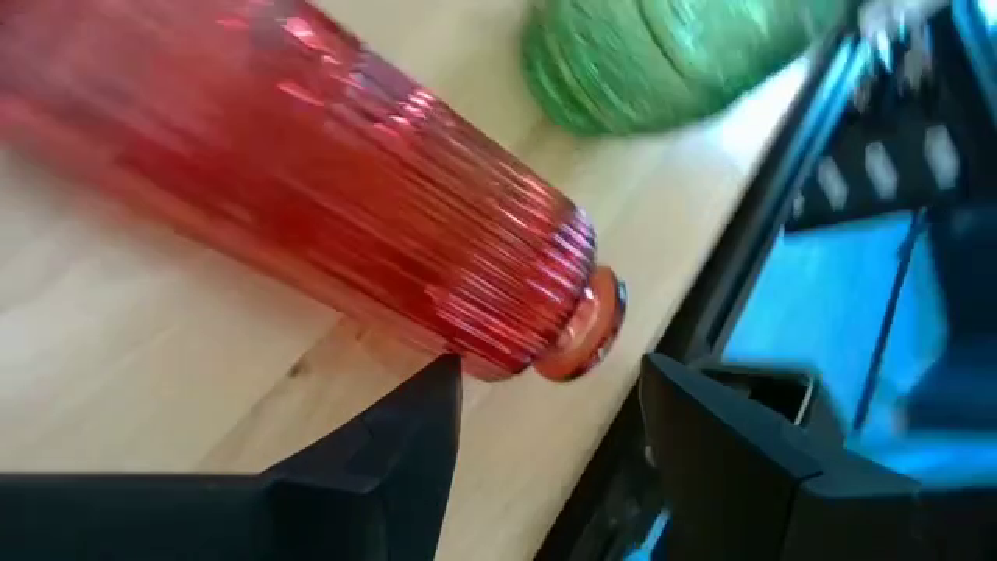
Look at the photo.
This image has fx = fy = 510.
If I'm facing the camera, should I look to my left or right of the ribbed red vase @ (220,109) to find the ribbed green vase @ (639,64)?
Left

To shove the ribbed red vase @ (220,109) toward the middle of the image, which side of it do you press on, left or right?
Left

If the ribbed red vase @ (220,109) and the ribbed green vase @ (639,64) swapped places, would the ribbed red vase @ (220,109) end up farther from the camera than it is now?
Yes

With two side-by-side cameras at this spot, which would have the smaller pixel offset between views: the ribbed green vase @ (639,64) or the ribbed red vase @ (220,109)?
The ribbed green vase

